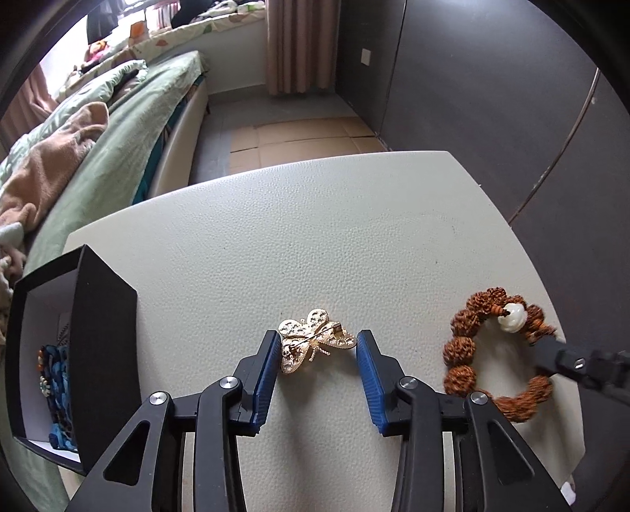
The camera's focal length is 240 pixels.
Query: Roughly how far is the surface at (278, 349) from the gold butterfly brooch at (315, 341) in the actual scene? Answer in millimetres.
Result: 19 mm
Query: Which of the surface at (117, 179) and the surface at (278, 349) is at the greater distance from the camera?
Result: the surface at (117, 179)
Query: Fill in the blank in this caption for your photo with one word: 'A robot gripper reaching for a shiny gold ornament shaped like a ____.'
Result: Butterfly
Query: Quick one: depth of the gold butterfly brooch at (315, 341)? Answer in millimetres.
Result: 119 mm
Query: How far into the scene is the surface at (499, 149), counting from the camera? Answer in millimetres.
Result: 409 mm
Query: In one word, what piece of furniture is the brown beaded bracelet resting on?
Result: Table
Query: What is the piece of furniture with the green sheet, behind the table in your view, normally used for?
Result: Sleeping or resting
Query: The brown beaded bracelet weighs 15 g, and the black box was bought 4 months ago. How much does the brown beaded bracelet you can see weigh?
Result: 15 g
